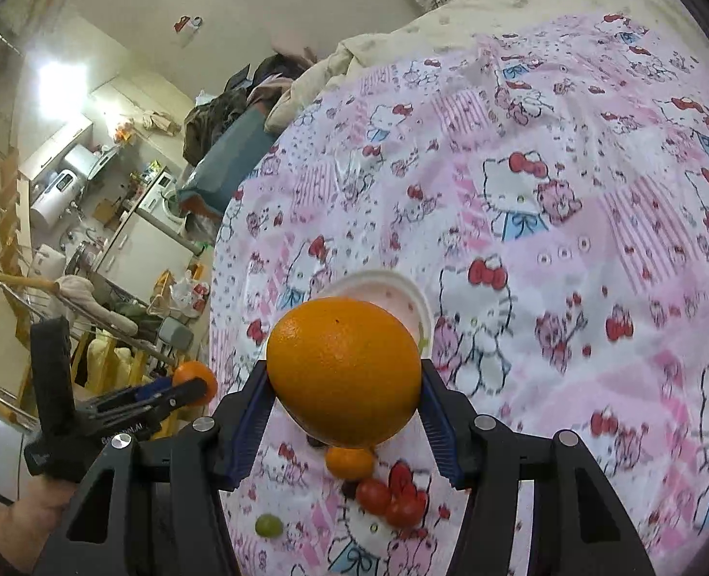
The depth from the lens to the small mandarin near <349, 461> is 23.3cm.
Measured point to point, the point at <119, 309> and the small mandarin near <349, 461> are 241.7cm apart.
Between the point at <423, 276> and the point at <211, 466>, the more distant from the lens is the point at <423, 276>.
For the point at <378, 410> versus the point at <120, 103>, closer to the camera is the point at <378, 410>.
